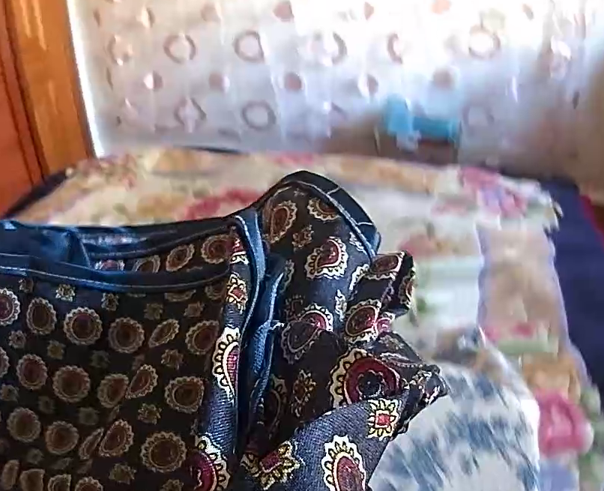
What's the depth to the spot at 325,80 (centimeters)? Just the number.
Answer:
183
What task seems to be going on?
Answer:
handling patterned fabric
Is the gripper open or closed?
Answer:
can't tell; no gripper is clearly visible
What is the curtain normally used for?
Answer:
covering a window
